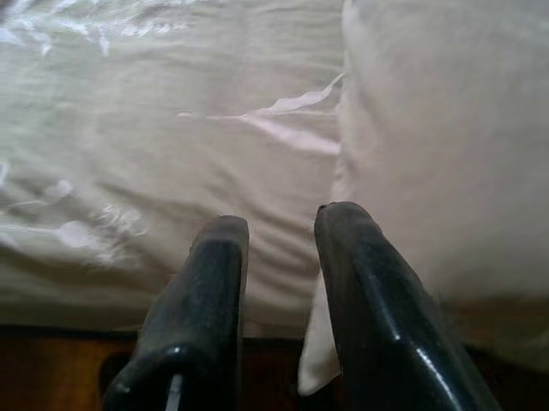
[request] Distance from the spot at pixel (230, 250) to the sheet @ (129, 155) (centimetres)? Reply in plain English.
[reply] The real-world distance between the sheet @ (129, 155) and the spot at pixel (230, 250) is approximately 18 centimetres.
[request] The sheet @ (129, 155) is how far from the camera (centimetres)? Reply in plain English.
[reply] The sheet @ (129, 155) is at a depth of 23 centimetres.
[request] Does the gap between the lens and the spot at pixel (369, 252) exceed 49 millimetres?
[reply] Yes.
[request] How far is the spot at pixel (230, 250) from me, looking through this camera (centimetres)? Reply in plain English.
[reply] In this image, the depth of the spot at pixel (230, 250) is roughly 7 centimetres.
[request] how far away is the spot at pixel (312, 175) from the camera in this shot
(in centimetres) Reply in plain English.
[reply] The camera sees the spot at pixel (312, 175) at a depth of 22 centimetres.
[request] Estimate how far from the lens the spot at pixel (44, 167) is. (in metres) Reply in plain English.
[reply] From where the picture was taken, the spot at pixel (44, 167) is about 0.23 metres away.
